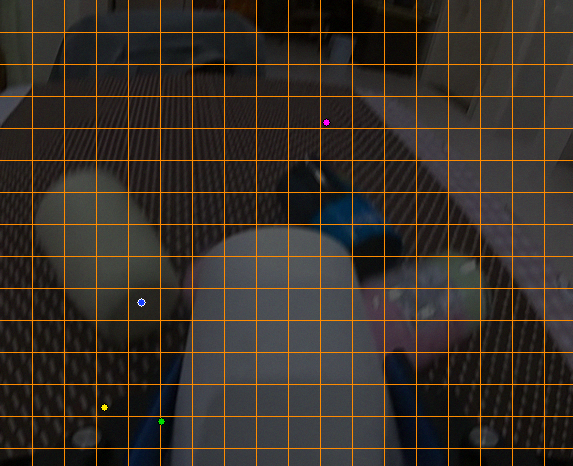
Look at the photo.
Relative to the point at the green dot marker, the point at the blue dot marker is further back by 13.5 centimeters.
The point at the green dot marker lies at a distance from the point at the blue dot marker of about 14.6 centimeters.
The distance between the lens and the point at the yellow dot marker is 20.4 centimeters.
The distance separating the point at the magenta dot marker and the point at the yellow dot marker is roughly 48.8 centimeters.
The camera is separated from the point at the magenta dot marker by 57.3 centimeters.
